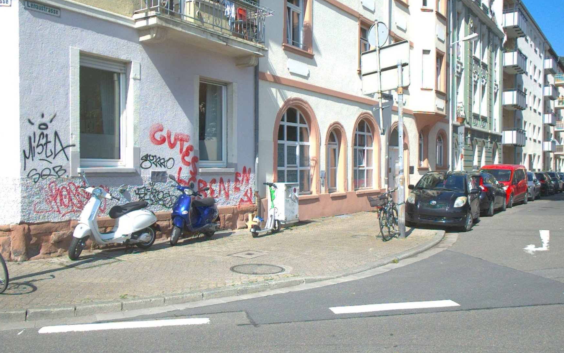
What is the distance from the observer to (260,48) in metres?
12.7

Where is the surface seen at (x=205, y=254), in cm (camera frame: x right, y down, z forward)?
(-140, 135, 958)

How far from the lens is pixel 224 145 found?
42.8 ft

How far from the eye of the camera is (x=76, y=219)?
9316 mm

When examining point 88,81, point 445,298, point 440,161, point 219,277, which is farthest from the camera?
point 440,161

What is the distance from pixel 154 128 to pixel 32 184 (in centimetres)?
285

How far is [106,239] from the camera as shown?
29.5ft

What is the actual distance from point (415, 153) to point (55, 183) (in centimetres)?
1799

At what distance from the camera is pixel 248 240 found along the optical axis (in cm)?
1132

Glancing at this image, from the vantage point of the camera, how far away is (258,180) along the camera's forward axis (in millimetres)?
13638

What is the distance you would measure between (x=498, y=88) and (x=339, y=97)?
2490 centimetres

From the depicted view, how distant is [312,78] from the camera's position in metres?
16.1

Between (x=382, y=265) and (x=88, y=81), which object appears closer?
(x=382, y=265)

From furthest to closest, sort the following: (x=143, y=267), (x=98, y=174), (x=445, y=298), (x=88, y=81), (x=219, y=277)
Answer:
(x=88, y=81) > (x=98, y=174) > (x=143, y=267) > (x=219, y=277) > (x=445, y=298)

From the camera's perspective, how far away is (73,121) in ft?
30.2

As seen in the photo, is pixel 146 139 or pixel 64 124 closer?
pixel 64 124

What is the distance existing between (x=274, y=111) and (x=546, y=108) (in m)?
54.9

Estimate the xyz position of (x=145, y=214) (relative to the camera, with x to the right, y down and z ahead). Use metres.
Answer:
(-2.47, 0.66, 9.46)

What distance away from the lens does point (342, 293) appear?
687 centimetres

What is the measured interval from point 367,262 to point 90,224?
4.71 m

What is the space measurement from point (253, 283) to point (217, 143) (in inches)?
255

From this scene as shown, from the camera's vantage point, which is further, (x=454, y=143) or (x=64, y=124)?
(x=454, y=143)

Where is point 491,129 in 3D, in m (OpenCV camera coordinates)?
(14.25, -3.06, 35.81)
